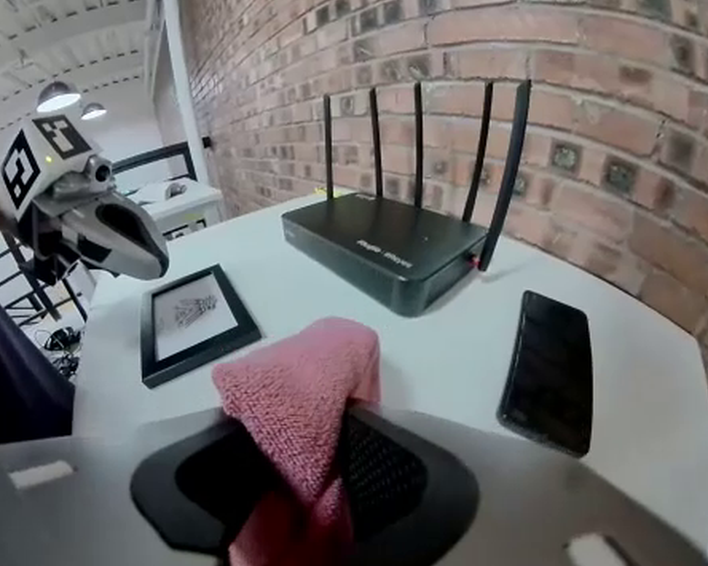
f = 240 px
### How much distance separates the camera from the spot at pixel (412, 206)?
14.6 in

### Farther one, the spot at pixel (295, 426) or the spot at pixel (399, 276)?
The spot at pixel (399, 276)

### Camera-to-spot at pixel (340, 391) range?
3.7 in

### Quick one: depth of the spot at pixel (342, 423)?
3.4 in

